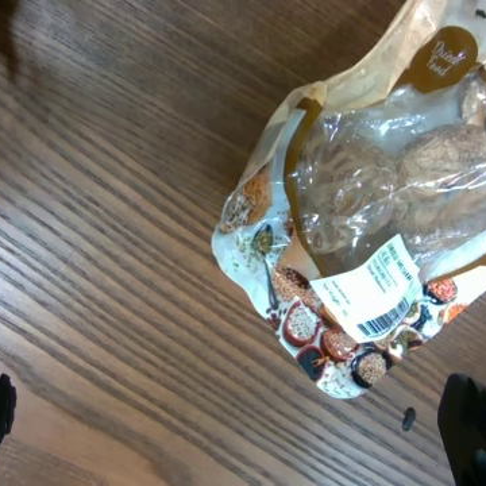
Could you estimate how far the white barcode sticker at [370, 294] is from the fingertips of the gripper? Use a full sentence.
The white barcode sticker at [370, 294] sits 9.5 centimetres from the gripper's fingertips.
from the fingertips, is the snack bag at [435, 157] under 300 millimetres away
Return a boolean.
True
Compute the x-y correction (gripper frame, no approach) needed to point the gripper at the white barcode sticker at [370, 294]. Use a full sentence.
The in-plane displacement from the gripper axis to the white barcode sticker at [370, 294] amounts to 5.7 centimetres to the right and 2.0 centimetres down.
